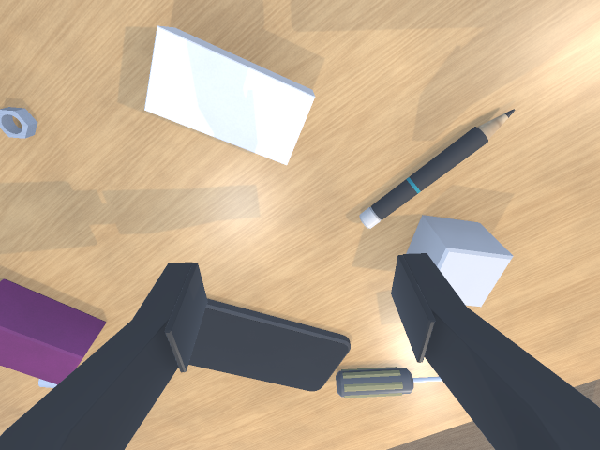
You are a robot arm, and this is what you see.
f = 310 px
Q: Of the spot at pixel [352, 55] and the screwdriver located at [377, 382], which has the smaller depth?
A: Pretty sure it's the spot at pixel [352, 55].
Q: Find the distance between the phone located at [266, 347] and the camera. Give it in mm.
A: That's 231mm.
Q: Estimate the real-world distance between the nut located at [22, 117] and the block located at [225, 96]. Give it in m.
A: About 0.102m.
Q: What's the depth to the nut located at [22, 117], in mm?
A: 146mm or so.
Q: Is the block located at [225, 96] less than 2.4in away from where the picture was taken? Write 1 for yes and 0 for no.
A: 0
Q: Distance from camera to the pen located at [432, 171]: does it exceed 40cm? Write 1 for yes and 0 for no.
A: 0
